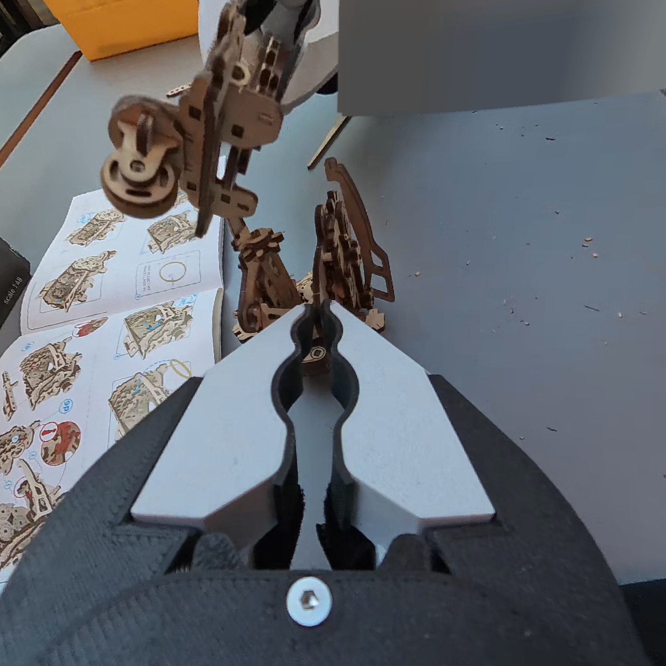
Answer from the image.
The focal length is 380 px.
Can you tell if the surface at (441, 322) is more than 30 cm away from the camera? Answer yes or no.
=> no
The surface at (544, 219) from the surface at (76, 456), distance in cm? A rough figure will do.
=> 29 cm
If I drew a straight line from the surface at (441, 322) to the surface at (12, 505), how long would it be in cm? A rough figure will do.
=> 23 cm
Where along the depth axis is the surface at (387, 146), counting from the camera in cm? A rough figure will do.
=> 29 cm
Camera-wise, the surface at (36, 332) or the surface at (12, 505), which is closer?
=> the surface at (12, 505)
Distance of the surface at (544, 219) from camera < 14 cm? Answer yes or no.
=> no
The surface at (76, 456) or the surface at (26, 583): which one is farther away from the camera?
=> the surface at (76, 456)
